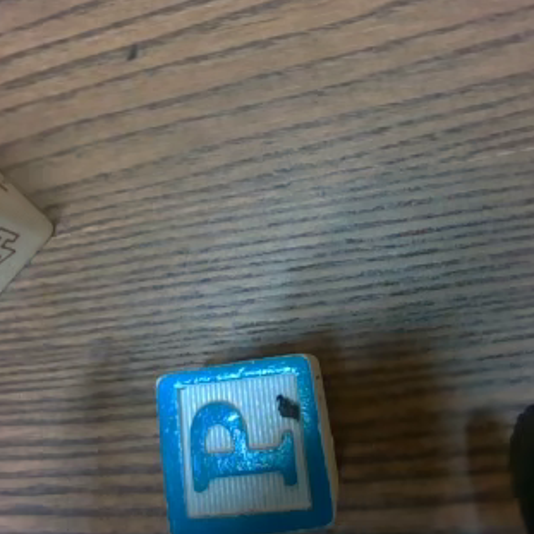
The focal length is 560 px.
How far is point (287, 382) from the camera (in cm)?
10.0
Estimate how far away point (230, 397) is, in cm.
10.1
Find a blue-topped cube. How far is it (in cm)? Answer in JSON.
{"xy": [246, 433], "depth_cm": 9.9}
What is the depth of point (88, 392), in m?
0.14
